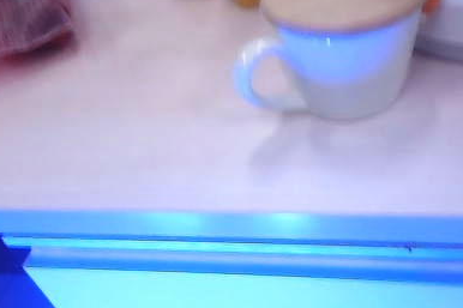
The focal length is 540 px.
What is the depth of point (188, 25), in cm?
50.4
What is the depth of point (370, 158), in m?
0.346
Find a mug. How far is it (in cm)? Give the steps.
Location: (348, 74)
Endpoints: (234, 81), (409, 61)
Apparent size = sqrt((409 - 234)^2 + (81 - 61)^2) = 176 px
True size ≈ 11.6 cm
Distance from the camera = focal length * true size / apparent size = 540 * 11.6 / 176 = 35.6 cm
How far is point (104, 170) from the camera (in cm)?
37.5
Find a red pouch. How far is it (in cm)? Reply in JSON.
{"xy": [14, 13], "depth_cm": 49.8}
